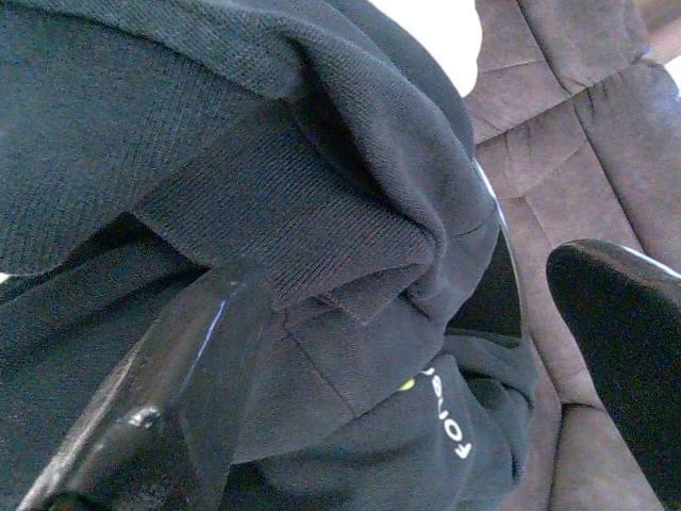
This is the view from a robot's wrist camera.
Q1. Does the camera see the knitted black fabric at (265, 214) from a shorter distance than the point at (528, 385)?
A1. Yes.

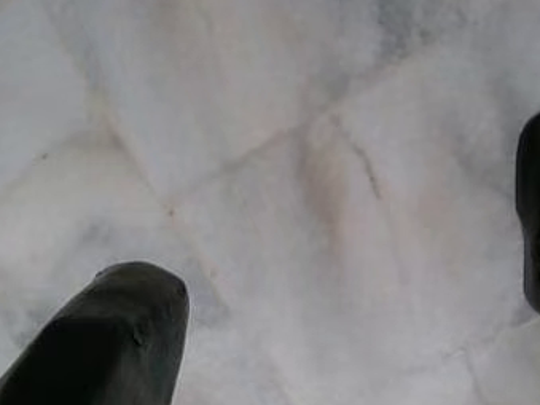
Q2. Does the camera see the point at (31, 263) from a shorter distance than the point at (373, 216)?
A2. No.

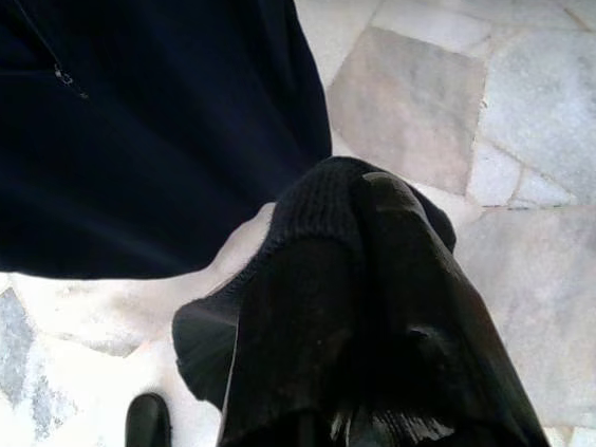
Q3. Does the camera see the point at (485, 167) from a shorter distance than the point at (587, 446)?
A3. No.

